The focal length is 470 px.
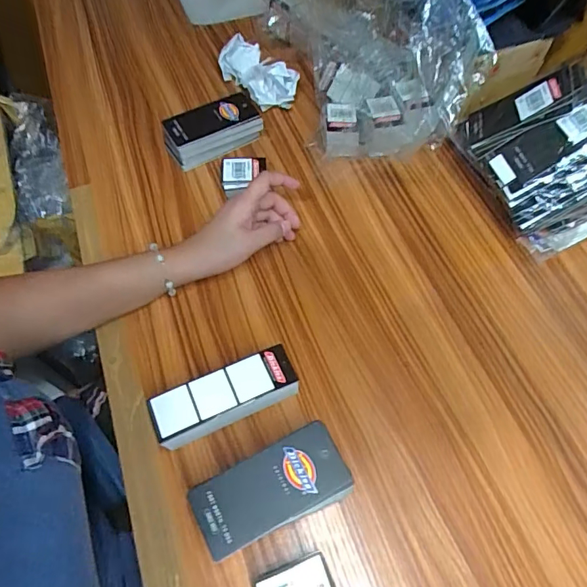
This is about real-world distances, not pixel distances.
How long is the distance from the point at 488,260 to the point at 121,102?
20.10 inches

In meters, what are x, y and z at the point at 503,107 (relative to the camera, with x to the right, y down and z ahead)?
(0.234, -0.208, 0.523)

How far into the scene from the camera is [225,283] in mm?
485

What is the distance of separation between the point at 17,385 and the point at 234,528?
0.553 feet

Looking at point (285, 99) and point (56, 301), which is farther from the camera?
point (285, 99)

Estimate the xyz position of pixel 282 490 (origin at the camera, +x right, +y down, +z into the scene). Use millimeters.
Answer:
(-8, 139, 332)

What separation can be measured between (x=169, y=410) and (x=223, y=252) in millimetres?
155

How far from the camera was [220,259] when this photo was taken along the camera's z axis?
454mm

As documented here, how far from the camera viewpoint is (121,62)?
2.270 ft

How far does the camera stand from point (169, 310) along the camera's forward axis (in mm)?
476

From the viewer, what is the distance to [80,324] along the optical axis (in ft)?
1.417

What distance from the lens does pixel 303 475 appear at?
13.25 inches

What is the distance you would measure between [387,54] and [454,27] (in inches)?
5.49

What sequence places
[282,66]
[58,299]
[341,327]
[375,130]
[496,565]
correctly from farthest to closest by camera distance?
1. [282,66]
2. [375,130]
3. [341,327]
4. [58,299]
5. [496,565]

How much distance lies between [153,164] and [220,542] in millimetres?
444

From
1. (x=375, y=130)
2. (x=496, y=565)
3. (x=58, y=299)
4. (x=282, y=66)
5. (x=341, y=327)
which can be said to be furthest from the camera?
(x=282, y=66)

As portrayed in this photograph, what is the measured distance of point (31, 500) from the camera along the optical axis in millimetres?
237

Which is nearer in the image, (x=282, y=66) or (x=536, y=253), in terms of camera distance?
(x=536, y=253)

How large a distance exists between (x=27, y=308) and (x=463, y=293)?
0.422 meters

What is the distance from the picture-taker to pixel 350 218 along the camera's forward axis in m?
0.545

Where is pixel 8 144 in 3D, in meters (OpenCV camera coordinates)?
(-0.361, -0.188, 0.593)

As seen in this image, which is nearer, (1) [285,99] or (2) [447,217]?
(2) [447,217]

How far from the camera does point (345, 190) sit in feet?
1.860
